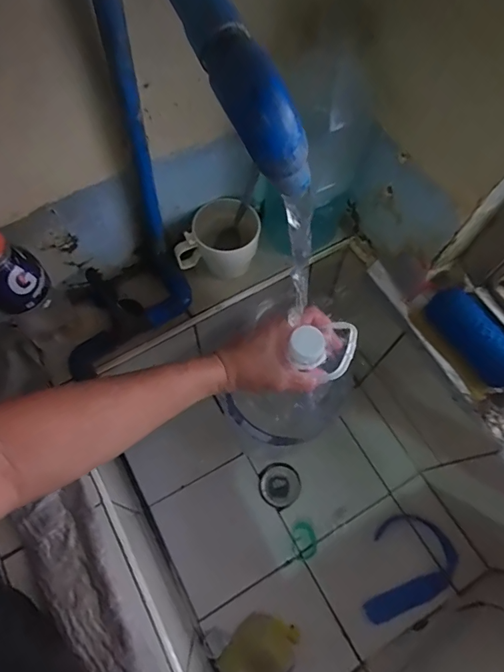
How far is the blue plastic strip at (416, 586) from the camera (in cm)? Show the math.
Edge pixels: (393, 515), (392, 618)
Real span ≈ 18.2 cm
Span in the image = √((393 − 392)² + (618 − 515)²) = 103 px
Focal length ≈ 430 px
Distance from the camera = focal length × real span / span in the image = 430 × 18.2 / 103 = 76.0 cm
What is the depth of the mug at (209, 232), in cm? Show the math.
Edge pixels: (174, 248), (257, 248)
Real span ≈ 11.5 cm
Span in the image = 257 − 174 = 83 px
Distance from the camera = focal length × real span / span in the image = 430 × 11.5 / 83 = 59.6 cm
